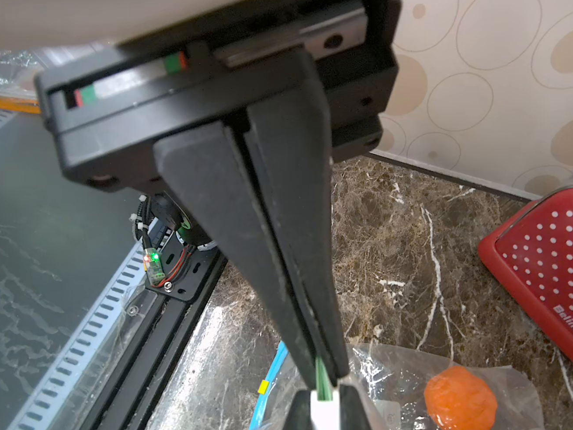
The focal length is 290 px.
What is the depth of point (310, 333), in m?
0.088
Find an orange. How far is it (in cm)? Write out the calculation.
Location: (462, 404)
Edges: (438, 425), (484, 382)
Apparent span = √((484 - 438)² + (425 - 382)²) = 63 px
Actual span ≈ 6.9 cm
Distance = focal length · actual span / apparent span = 290 · 6.9 / 63 = 31.8 cm
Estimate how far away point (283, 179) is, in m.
0.078
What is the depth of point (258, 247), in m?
0.081
